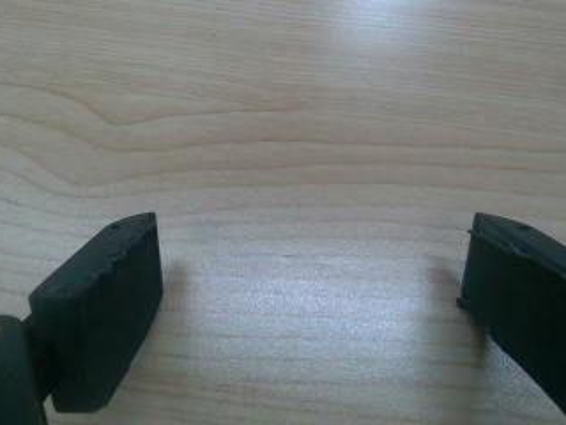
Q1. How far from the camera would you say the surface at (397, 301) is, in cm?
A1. Approx. 10.4 cm

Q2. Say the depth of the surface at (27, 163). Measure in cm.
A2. Approx. 12.2 cm

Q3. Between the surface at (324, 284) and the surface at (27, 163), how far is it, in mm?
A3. Approx. 102 mm

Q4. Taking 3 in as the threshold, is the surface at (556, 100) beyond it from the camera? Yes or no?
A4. Yes

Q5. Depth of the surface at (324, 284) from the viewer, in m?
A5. Approx. 0.106 m

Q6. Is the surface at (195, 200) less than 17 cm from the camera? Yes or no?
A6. Yes

